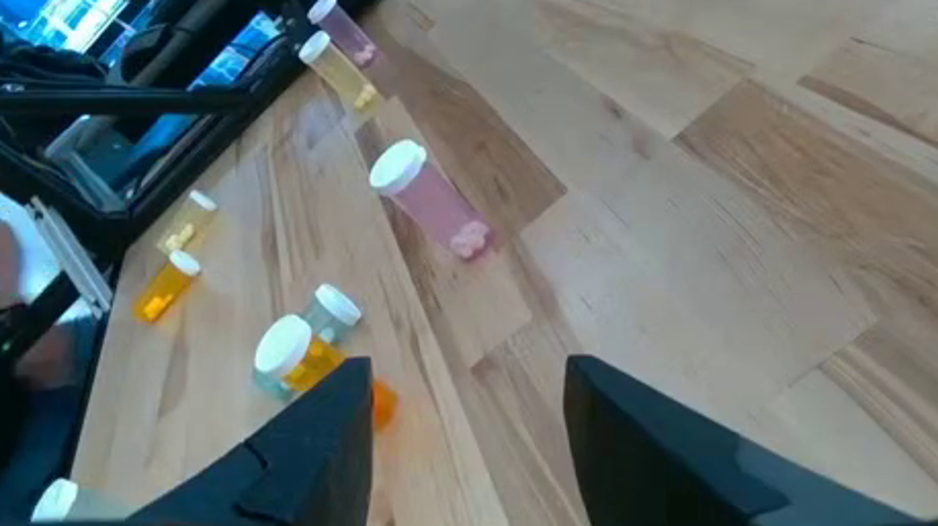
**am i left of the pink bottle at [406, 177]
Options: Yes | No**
No

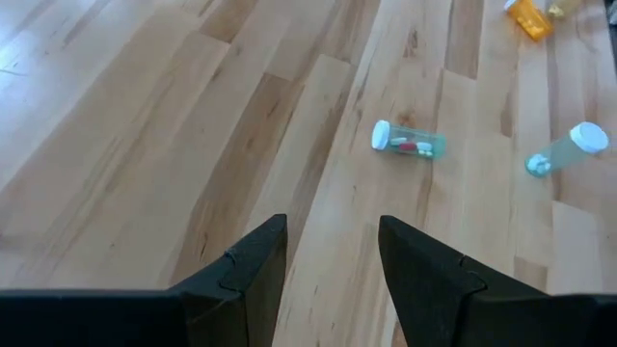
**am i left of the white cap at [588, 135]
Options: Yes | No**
Yes

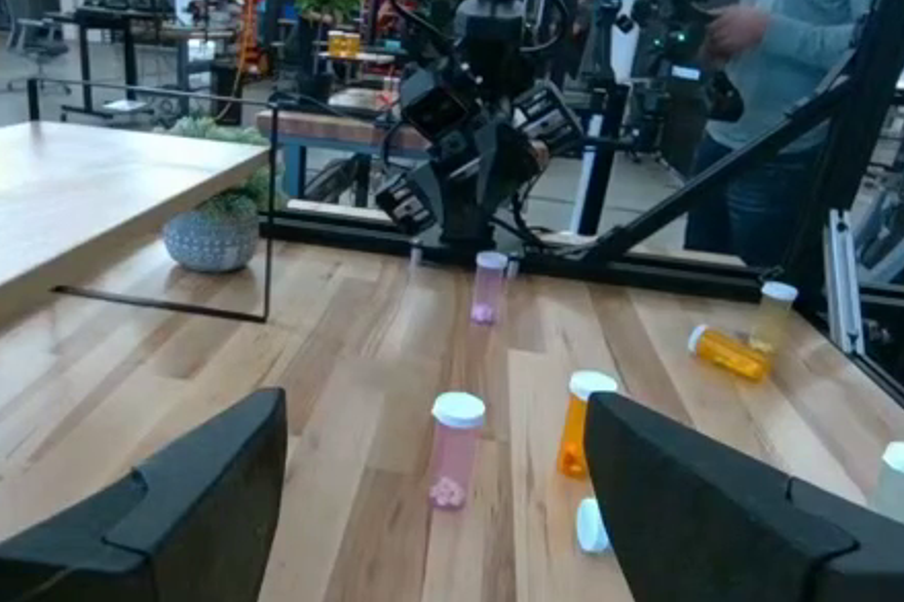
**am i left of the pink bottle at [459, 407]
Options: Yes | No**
Yes

